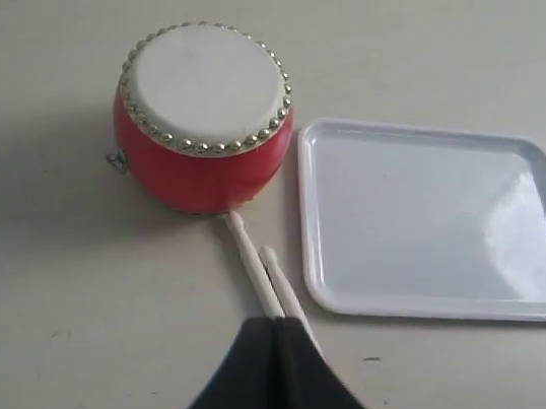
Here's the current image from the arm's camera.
**Question:** Does the drum fit in 30 cm of space side to side?
**Answer:** yep

**Question:** the drum or the tray nearer to camera
**Answer:** the drum

**Question:** Looking at this photo, what's the depth of the whitish drumstick at (247, 251)? A rough figure will do.
**Answer:** roughly 41 cm

**Question:** How distant is the tray at (429, 223) from the whitish drumstick at (247, 251)? A rough figure will do.
**Answer:** roughly 17 cm

